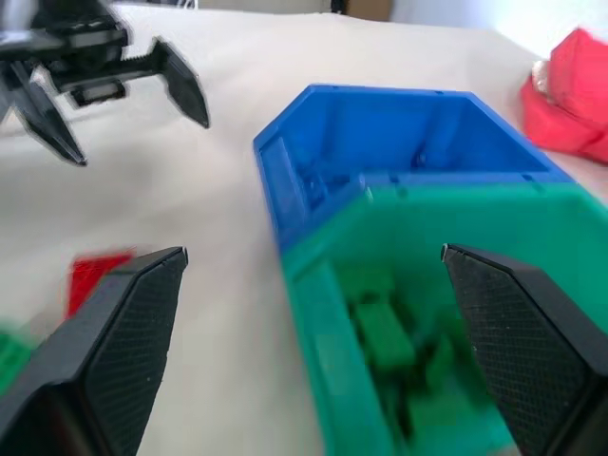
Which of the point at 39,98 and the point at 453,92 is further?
the point at 453,92

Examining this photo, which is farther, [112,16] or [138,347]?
[112,16]

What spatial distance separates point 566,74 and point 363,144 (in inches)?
11.48

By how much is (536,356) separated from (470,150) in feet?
0.821

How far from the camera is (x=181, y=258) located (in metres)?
0.099

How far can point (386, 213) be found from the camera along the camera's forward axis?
179 mm

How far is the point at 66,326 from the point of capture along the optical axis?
0.063 m

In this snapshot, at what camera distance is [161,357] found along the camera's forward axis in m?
0.082

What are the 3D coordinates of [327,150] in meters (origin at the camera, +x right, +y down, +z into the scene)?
(0.021, -0.058, 0.286)

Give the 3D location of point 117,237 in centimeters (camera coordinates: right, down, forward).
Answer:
(-12.3, 0.7, 25.2)

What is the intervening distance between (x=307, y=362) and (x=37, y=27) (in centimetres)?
23.5

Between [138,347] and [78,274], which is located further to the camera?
[78,274]

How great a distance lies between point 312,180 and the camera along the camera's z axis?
0.276 metres

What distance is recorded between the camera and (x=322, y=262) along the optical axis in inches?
7.42

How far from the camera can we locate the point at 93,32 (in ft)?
0.730

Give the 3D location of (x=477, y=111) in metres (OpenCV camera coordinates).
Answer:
(0.134, -0.087, 0.279)

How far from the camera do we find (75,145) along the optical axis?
22.0cm

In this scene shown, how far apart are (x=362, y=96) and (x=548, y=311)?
22.7cm

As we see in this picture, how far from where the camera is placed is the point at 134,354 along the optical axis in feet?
0.226

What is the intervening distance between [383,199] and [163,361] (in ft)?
0.397

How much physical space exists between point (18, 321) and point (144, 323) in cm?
17.8

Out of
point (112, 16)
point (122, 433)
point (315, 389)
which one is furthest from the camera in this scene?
point (112, 16)

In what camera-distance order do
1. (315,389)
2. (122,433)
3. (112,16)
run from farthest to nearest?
(112,16) > (315,389) > (122,433)
